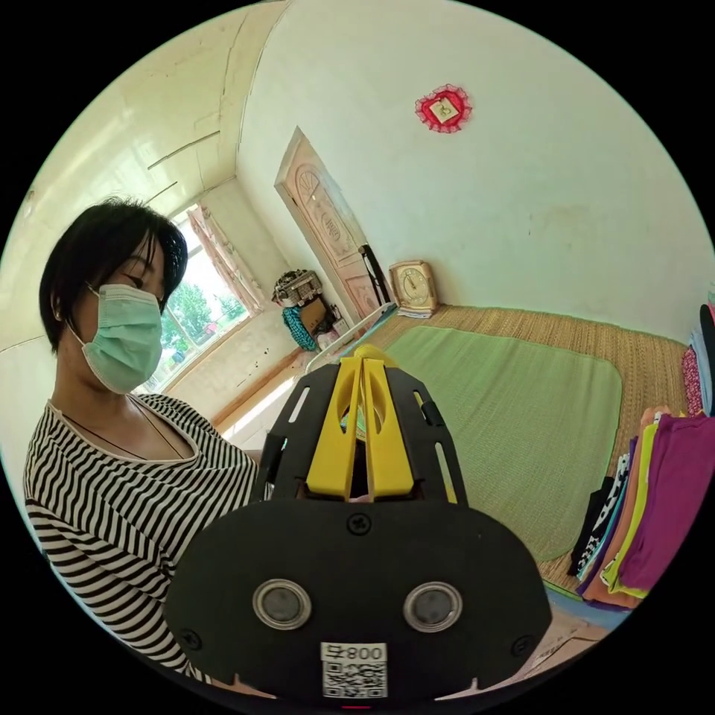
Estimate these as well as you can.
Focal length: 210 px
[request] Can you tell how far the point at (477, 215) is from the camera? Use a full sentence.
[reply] The range from the camera to the point at (477, 215) is 0.797 metres.
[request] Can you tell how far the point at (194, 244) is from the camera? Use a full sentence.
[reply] The range from the camera to the point at (194, 244) is 2.598 metres.
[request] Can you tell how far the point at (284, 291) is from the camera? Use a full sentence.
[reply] The range from the camera to the point at (284, 291) is 2.657 metres.
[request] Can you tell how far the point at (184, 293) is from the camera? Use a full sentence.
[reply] The range from the camera to the point at (184, 293) is 2.747 metres.
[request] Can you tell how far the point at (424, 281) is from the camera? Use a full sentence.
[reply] The range from the camera to the point at (424, 281) is 1.324 metres.
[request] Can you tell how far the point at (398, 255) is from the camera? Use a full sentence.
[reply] The range from the camera to the point at (398, 255) is 1.444 metres.
